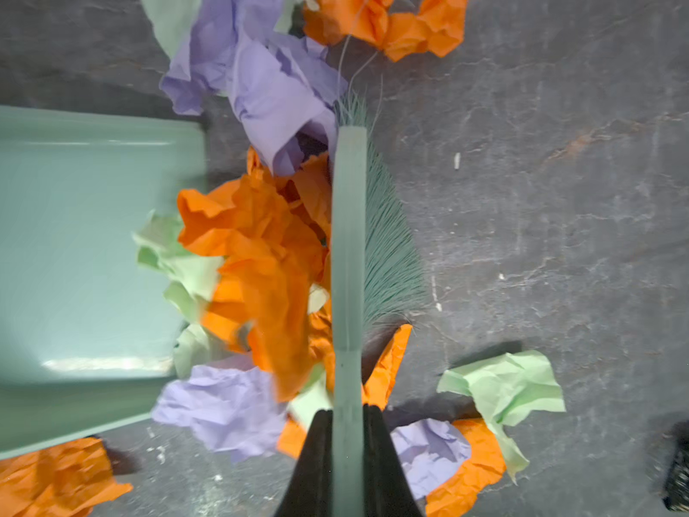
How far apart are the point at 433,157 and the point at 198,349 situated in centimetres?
17.0

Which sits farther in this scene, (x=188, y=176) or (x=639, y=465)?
(x=639, y=465)

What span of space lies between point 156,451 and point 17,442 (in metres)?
0.07

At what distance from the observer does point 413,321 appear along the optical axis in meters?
0.20

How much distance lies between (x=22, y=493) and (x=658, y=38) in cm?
44.6

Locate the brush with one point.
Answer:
[347,225]

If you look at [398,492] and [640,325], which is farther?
[640,325]

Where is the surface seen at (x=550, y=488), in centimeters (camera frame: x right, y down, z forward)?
(18.5, 19.3, 25.9)

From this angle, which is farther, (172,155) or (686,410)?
(686,410)

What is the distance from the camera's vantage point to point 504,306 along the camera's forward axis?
207 millimetres

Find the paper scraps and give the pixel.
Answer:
[263, 268]

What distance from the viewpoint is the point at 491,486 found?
0.25 metres

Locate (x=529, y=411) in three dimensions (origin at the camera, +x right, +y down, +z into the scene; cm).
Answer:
(13.6, 10.5, 21.2)

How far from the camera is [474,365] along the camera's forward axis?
0.21 meters

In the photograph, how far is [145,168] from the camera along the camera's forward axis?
0.15 meters

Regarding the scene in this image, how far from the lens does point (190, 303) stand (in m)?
0.14

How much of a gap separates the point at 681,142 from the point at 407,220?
204 millimetres

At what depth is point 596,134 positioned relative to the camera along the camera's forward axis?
18.8 cm

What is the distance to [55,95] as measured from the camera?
5.38 inches
